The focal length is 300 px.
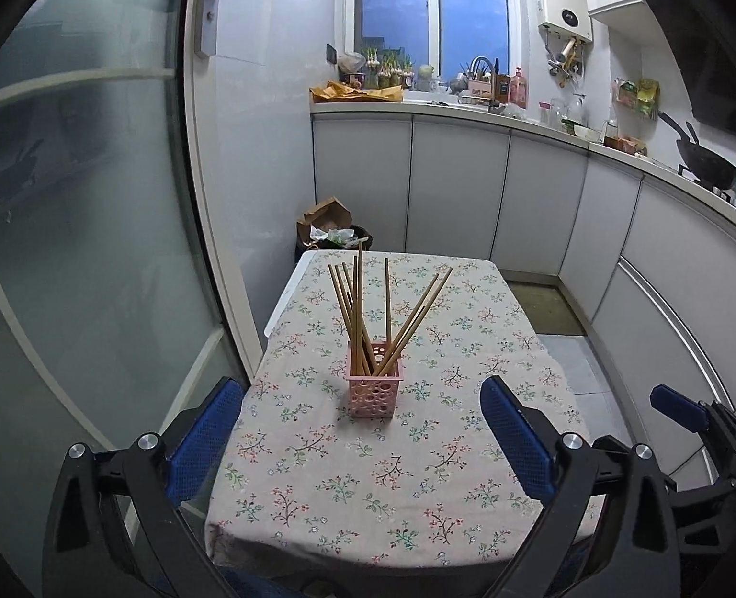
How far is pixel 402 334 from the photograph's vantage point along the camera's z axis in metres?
0.42

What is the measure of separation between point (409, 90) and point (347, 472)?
1.78 metres

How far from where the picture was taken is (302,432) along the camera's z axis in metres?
0.41

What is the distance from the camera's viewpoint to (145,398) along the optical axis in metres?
0.24

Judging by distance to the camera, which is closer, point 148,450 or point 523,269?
point 148,450

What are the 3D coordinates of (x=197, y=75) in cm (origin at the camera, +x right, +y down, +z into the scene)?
(-20.5, -27.1, 23.3)

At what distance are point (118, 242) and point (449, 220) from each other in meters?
1.20

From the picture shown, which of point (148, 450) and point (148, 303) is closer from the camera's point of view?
point (148, 450)

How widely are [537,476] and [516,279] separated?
4.772 ft

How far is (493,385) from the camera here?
10.1cm

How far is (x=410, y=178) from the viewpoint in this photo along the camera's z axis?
3.709ft

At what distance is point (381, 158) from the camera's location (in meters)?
1.09

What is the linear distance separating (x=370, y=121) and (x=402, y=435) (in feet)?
3.55

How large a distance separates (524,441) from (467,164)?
1200 millimetres

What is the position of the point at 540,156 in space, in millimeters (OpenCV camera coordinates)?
(729, -597, 980)

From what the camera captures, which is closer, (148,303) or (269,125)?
(148,303)

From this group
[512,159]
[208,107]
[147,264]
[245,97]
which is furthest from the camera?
[512,159]

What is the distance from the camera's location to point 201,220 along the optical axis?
1.054ft

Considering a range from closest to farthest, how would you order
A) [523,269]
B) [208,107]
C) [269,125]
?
1. [208,107]
2. [269,125]
3. [523,269]

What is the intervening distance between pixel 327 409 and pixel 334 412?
1.2 centimetres

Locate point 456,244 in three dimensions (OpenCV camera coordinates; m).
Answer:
(0.395, -0.244, 1.270)

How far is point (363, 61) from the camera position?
1261 mm

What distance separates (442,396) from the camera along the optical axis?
1.564ft
